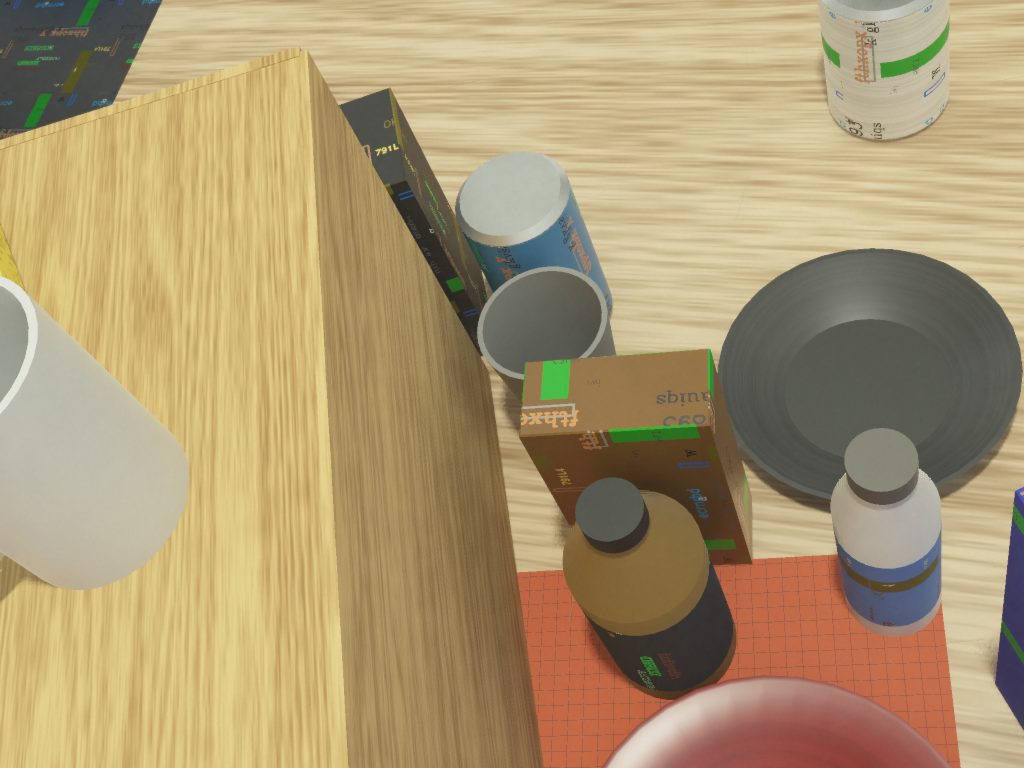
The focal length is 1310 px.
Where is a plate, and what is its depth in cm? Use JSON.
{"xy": [869, 366], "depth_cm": 74.4}
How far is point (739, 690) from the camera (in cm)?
65.5
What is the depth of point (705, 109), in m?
0.88
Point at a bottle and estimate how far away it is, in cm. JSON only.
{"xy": [649, 588], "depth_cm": 57.7}
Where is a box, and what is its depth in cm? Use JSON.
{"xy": [641, 437], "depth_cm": 59.0}
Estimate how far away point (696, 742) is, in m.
0.65
